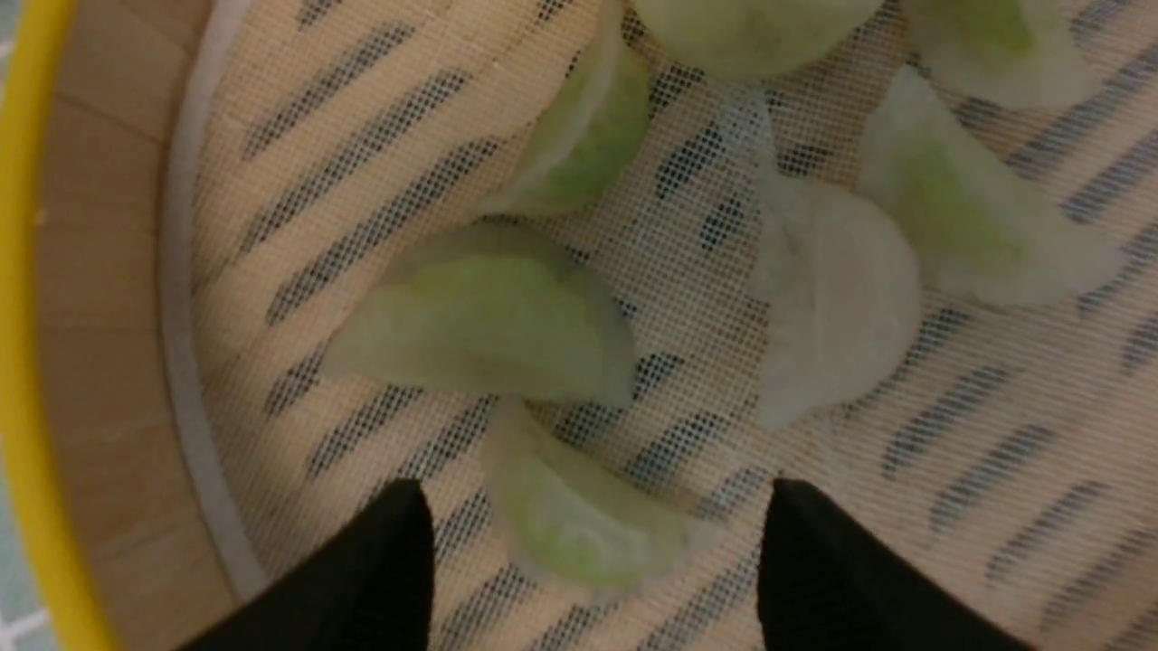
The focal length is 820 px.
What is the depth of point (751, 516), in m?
0.15
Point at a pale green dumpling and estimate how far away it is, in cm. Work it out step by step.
Position in the image: (1007, 254)
Edges: (865, 127), (1064, 298)
Size in the image = sqrt((1064 - 865)**2 + (298 - 127)**2) = 262 px
Real size ~ 4.7 cm
Distance = focal length * real size / size in the image = 820 * 4.7 / 262 = 14.7 cm
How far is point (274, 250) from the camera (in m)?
0.15
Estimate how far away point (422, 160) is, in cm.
14.7
